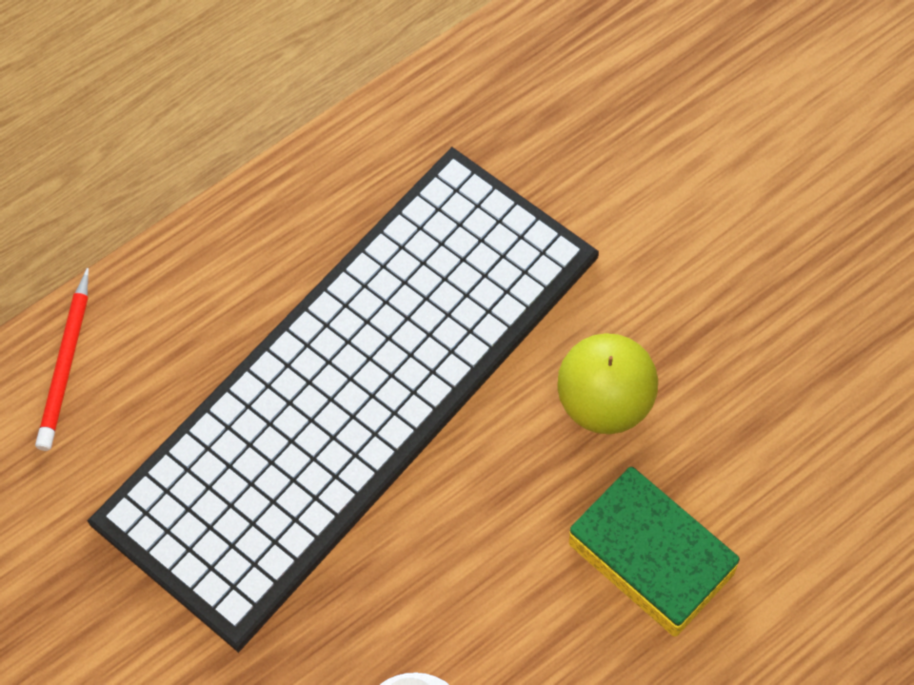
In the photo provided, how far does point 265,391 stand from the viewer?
1196 mm

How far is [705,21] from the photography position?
4.361ft

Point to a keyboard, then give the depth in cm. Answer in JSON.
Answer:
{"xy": [342, 397], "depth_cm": 118.9}

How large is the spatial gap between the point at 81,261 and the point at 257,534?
43.23 inches

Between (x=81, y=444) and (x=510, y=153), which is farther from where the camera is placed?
(x=510, y=153)

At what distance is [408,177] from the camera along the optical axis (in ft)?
4.195

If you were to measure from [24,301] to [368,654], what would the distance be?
114.6 cm

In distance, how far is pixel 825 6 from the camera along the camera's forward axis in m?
1.332

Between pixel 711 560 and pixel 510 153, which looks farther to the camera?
pixel 510 153

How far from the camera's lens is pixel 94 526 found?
1160 millimetres

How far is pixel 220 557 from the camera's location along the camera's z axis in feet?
3.764

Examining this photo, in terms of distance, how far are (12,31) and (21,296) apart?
0.379 meters

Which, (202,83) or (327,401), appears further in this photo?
(202,83)

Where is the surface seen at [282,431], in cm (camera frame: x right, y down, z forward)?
(-11.2, 5.7, 118.2)

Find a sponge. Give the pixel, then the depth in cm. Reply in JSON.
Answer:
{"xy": [653, 551], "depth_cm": 112.6}

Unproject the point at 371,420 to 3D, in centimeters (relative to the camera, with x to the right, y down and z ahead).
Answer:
(-5.5, 5.0, 118.2)

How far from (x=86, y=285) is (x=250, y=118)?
1.046 metres

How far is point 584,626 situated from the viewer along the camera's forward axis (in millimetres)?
1137

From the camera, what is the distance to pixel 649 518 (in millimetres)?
1135
